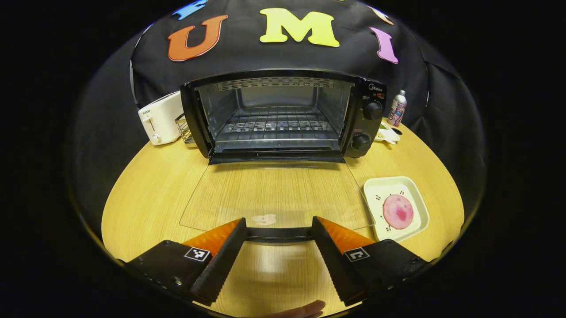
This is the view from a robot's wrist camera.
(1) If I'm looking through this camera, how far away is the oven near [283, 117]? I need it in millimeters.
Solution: Around 351 mm.
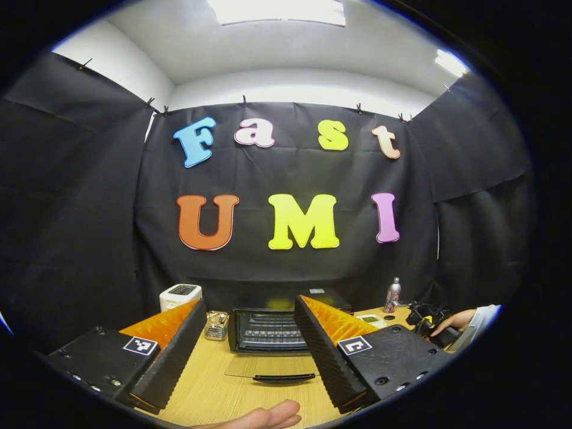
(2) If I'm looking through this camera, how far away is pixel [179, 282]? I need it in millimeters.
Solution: Around 742 mm.
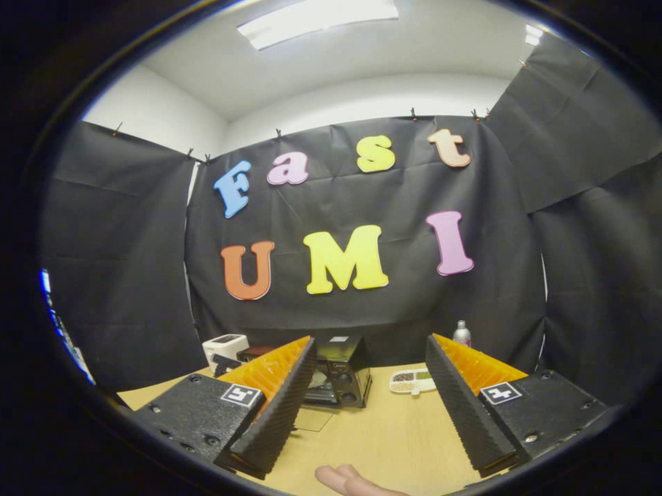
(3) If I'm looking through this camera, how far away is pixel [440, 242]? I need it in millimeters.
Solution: Around 802 mm.
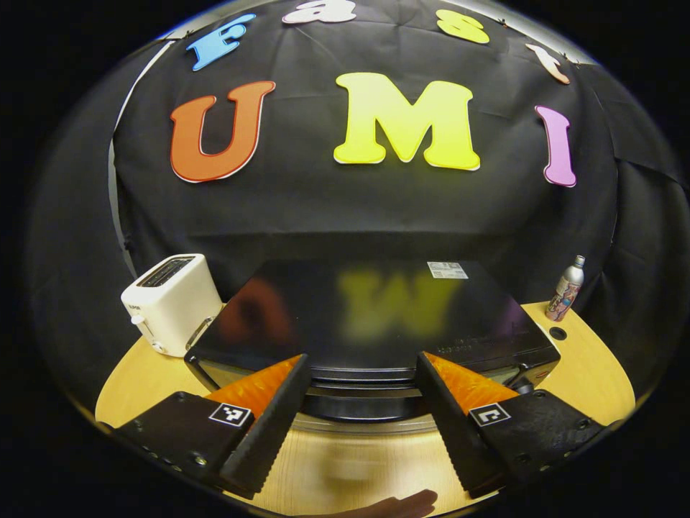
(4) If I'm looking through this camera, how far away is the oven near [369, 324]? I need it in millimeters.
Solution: Around 183 mm.
